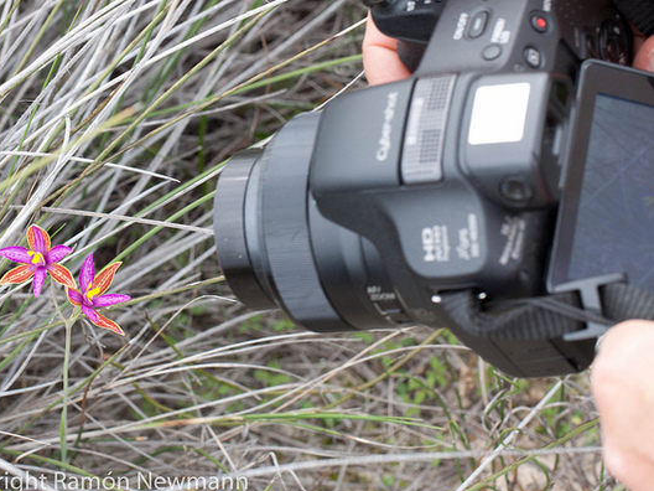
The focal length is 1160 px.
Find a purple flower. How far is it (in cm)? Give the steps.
Location: (95, 294)
Opposite edges: (88, 256), (105, 327)
Apparent span = √((105 - 88)² + (327 - 256)²) = 73 px
True span ≈ 3.4 cm
Distance from the camera = focal length × true span / apparent span = 1160 × 3.4 / 73 = 54.0 cm
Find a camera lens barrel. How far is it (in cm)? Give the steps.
Location: (274, 228)
Opposite edges: (274, 137), (289, 315)
Apparent span = √((289 - 274)² + (315 - 137)²) = 179 px
True span ≈ 7.6 cm
Distance from the camera = focal length × true span / apparent span = 1160 × 7.6 / 179 = 49.3 cm
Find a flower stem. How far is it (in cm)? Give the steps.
Location: (65, 392)
Opposite edges: (62, 461), (68, 320)
Apparent span = √((68 - 62)² + (461 - 320)²) = 141 px
True span ≈ 6.2 cm
Distance from the camera = focal length × true span / apparent span = 1160 × 6.2 / 141 = 51.0 cm
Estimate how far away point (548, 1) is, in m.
0.478
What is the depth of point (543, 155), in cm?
42.6
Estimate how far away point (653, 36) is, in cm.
55.3
